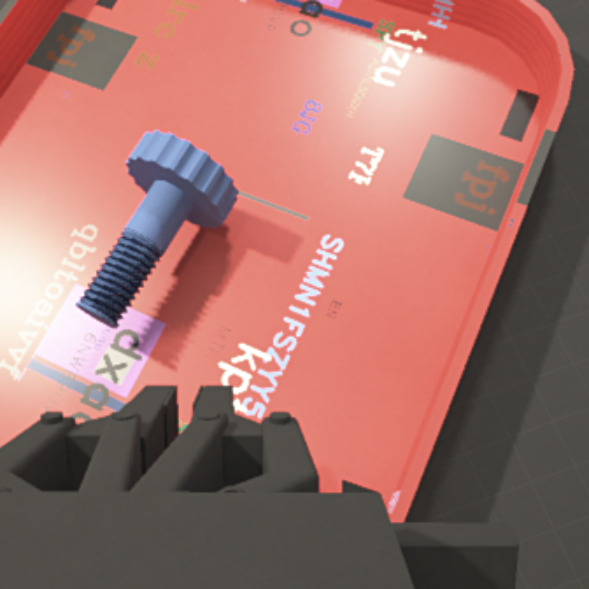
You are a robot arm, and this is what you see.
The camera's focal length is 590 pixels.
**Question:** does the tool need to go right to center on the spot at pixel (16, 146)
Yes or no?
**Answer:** no

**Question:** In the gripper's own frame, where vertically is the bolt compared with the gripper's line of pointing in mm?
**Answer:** 52mm up

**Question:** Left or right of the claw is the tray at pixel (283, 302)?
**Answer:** right

